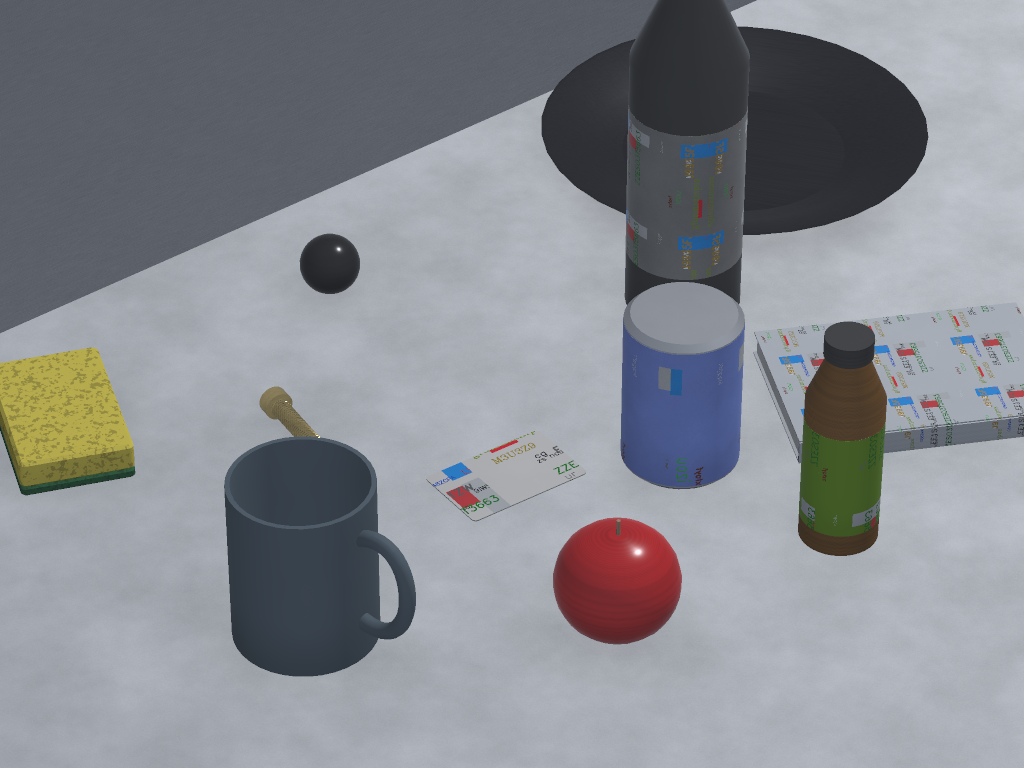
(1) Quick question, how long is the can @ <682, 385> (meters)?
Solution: 0.13 m
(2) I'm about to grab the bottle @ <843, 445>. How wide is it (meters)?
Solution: 0.05 m
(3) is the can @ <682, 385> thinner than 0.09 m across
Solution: yep
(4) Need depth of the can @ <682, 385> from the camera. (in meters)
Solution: 2.48 m
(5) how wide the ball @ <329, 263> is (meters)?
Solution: 0.04 m
